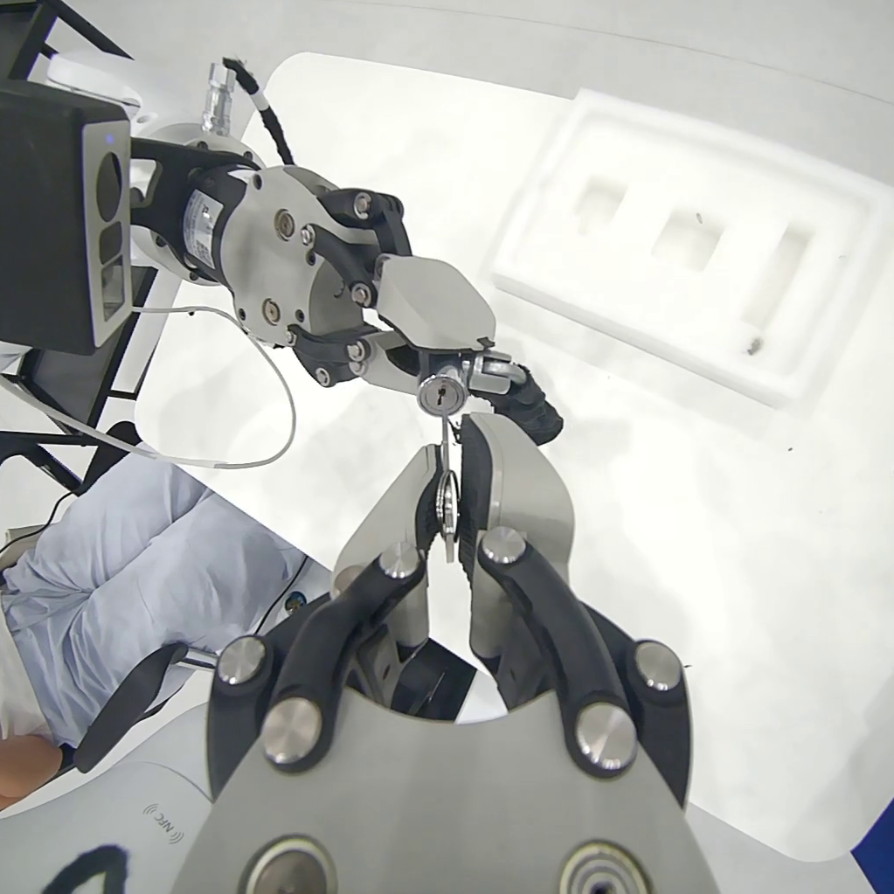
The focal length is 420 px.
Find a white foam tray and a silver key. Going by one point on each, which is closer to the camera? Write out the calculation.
White foam tray: pixel (688, 260), depth ≈ 38.2 cm
Silver key: pixel (447, 500), depth ≈ 11.4 cm
Comparison: 11.4 < 38.2
Closer: silver key
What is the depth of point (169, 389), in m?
0.58
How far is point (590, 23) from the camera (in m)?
1.04
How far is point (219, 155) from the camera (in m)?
0.19
